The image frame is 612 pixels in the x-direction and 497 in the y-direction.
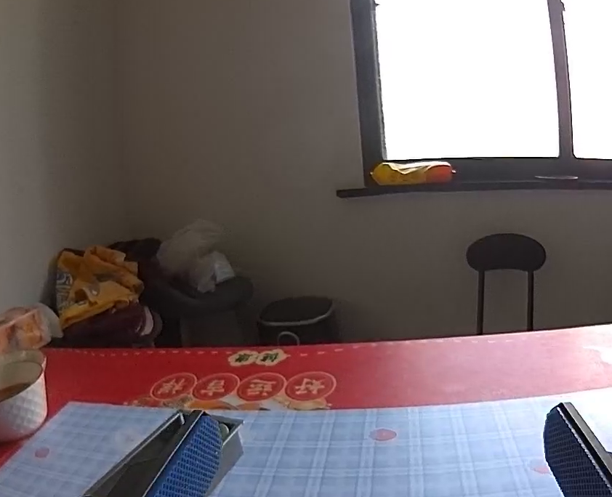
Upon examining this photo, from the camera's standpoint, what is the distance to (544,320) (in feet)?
4.429

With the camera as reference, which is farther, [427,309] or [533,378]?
[427,309]

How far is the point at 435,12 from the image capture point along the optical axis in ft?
4.526

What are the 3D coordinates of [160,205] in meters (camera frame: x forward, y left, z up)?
(1.528, 0.516, 0.159)

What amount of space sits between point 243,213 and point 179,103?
452mm

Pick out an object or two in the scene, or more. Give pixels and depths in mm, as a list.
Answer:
- blue plaid tablecloth (387, 470): 409 mm

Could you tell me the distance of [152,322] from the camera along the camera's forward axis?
43.74 inches

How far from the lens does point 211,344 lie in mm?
1440

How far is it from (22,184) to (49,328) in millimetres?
412

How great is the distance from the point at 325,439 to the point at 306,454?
0.033m

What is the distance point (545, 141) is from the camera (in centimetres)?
138.7

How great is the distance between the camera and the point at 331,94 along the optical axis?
1371mm

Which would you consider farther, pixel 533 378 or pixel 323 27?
pixel 323 27

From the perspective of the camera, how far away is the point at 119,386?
2.218ft

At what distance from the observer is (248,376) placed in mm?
664

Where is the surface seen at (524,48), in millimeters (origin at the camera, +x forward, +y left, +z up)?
(1339, -731, 733)

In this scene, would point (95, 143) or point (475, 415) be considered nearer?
point (475, 415)

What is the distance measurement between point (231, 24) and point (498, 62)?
920 mm
